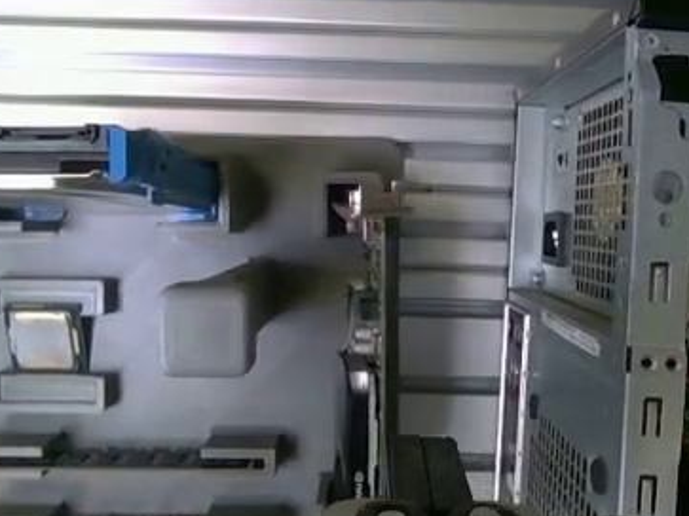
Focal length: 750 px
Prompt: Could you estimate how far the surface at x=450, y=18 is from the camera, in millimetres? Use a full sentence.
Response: Seen from the camera, the surface at x=450, y=18 lies at a depth of 370 millimetres.

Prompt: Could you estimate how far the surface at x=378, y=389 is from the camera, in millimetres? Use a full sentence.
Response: Seen from the camera, the surface at x=378, y=389 lies at a depth of 302 millimetres.

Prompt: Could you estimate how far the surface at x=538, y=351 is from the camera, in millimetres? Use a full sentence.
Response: Seen from the camera, the surface at x=538, y=351 lies at a depth of 307 millimetres.

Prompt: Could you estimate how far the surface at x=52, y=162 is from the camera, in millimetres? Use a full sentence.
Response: Seen from the camera, the surface at x=52, y=162 lies at a depth of 227 millimetres.

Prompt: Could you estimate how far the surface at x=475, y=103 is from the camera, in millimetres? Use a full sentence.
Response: Seen from the camera, the surface at x=475, y=103 lies at a depth of 373 millimetres.

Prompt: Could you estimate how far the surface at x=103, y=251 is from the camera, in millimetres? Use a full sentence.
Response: Seen from the camera, the surface at x=103, y=251 lies at a depth of 374 millimetres.

